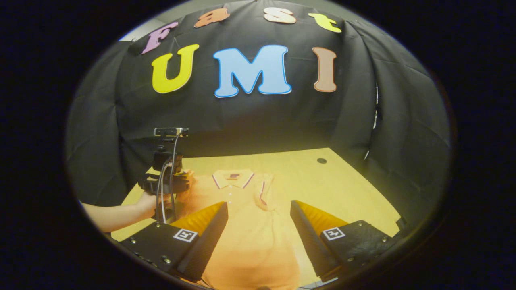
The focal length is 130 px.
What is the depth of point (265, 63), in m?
0.46
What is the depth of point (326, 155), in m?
0.67
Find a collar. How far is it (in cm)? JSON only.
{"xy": [246, 174], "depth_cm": 53.2}
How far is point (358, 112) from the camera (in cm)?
56.4
